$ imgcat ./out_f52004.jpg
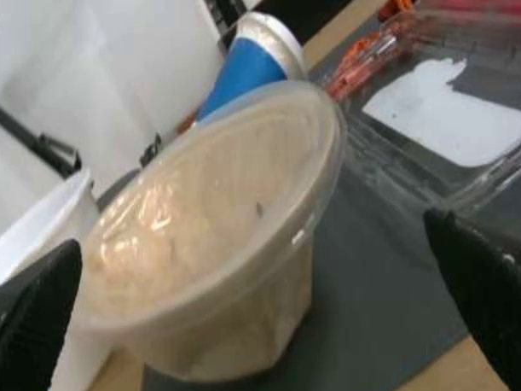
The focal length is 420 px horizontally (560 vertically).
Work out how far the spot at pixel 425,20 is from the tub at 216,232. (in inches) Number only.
7.8
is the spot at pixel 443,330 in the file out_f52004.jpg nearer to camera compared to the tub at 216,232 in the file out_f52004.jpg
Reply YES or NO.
YES.
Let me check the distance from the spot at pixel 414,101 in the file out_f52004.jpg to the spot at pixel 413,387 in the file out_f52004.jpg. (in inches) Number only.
6.0
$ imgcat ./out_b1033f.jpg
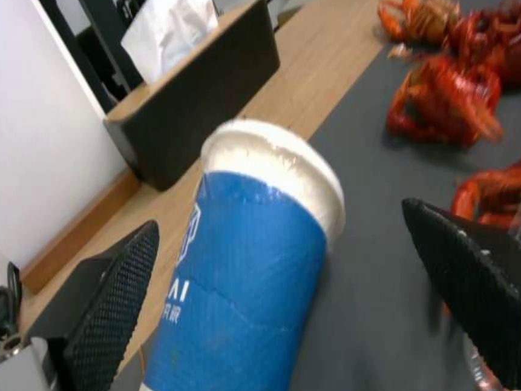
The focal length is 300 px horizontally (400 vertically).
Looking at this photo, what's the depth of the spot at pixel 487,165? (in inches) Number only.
8.4
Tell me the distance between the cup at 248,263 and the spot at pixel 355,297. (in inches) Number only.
3.8
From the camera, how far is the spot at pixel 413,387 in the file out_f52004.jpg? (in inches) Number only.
6.3
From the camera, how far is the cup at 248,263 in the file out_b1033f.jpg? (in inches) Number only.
5.6
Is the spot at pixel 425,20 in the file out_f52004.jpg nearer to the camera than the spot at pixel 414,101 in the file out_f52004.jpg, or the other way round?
spot at pixel 414,101 in the file out_f52004.jpg
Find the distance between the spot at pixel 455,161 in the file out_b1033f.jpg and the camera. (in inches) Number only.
9.1
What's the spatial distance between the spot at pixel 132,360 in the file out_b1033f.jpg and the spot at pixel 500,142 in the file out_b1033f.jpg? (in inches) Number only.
12.6
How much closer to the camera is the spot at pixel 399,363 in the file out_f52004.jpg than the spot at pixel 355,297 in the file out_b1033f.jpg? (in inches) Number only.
1.3
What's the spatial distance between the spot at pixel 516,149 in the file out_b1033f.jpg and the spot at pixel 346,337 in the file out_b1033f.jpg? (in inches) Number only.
6.2
